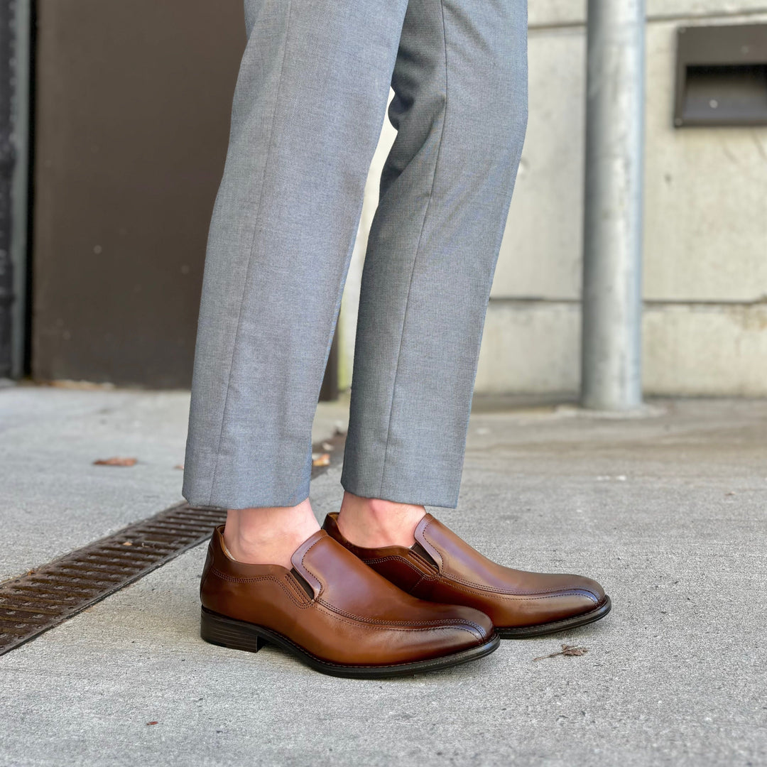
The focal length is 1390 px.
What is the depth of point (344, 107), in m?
1.312
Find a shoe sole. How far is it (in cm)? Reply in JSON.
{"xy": [264, 635], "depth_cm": 135.8}
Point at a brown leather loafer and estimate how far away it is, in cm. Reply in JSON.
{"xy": [334, 613], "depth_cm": 132.2}
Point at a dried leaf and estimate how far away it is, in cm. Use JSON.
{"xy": [565, 652], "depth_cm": 136.4}
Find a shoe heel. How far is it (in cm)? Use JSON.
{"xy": [229, 632], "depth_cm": 137.0}
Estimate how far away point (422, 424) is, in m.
1.406
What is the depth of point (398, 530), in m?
1.417
